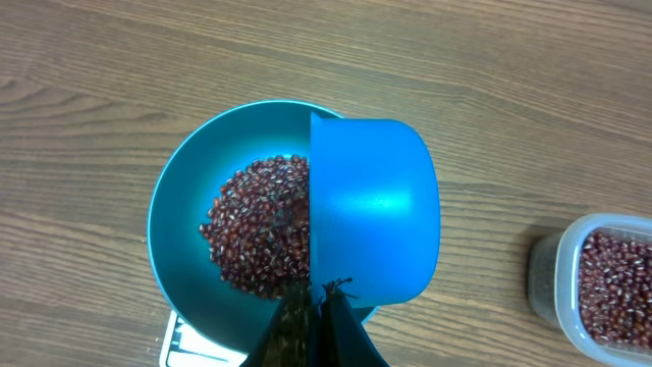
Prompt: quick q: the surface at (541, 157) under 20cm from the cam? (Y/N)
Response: N

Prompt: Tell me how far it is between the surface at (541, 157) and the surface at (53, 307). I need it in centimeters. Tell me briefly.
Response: Best guess: 49.1cm.

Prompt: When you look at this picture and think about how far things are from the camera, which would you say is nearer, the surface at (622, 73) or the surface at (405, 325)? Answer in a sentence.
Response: It looks like the surface at (405, 325) is nearer.

